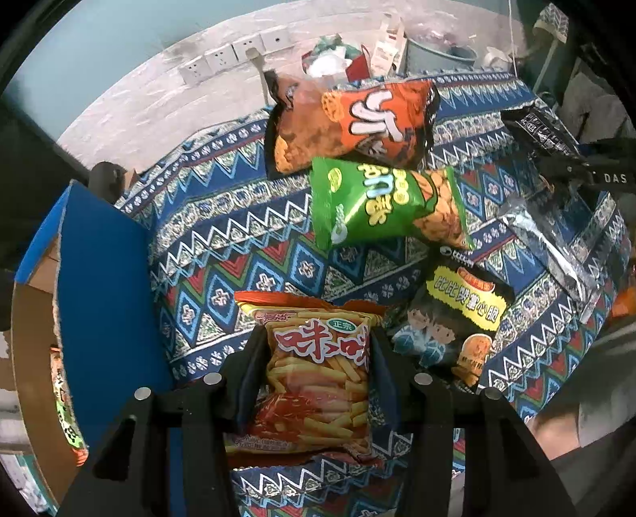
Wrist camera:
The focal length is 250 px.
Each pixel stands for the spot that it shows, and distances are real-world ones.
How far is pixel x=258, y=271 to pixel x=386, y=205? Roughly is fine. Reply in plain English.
Pixel x=386, y=205 lies at a distance from pixel x=258, y=271 of about 0.11 m.
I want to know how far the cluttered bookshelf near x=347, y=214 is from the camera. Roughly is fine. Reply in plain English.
I'd need a view that shows the cluttered bookshelf, and this one doesn't.
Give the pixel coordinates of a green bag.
x=381, y=202
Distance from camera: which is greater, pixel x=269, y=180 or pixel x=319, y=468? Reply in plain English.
Of pixel x=269, y=180 and pixel x=319, y=468, the more remote from the camera is pixel x=269, y=180.
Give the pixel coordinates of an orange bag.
x=353, y=125
